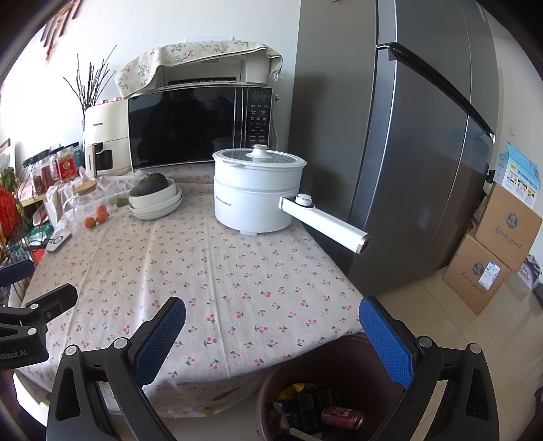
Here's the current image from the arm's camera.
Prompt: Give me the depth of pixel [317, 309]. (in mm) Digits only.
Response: 326

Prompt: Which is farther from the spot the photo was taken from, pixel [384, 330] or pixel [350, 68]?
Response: pixel [350, 68]

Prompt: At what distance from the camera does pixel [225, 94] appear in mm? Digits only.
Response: 489

